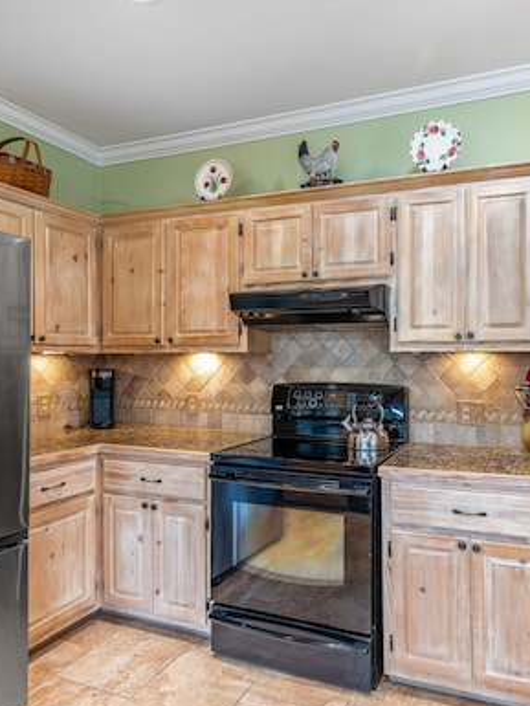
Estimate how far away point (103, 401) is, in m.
3.338
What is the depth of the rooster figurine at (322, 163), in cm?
272.5
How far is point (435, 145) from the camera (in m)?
2.564
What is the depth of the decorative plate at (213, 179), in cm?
303.1
